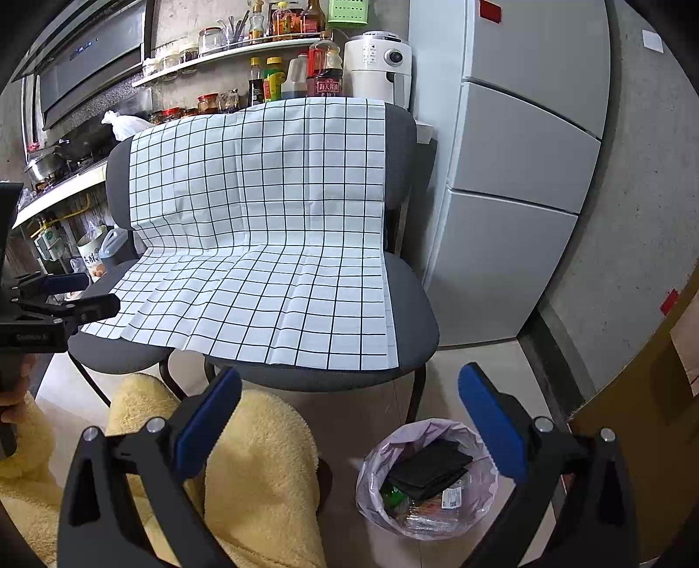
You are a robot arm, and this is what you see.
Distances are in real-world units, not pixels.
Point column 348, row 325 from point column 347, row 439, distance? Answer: About 0.476 m apart.
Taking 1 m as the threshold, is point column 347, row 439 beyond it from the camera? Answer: No
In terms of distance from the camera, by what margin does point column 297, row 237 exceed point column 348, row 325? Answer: Roughly 0.199 m.
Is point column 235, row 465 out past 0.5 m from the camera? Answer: No
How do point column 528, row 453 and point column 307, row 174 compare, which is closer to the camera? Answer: Going with point column 528, row 453.
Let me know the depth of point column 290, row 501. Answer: That's 0.263 m.
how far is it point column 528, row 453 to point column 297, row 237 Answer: The distance is about 0.638 m.
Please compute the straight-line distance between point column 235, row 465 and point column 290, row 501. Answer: Best guess: 0.085 m.
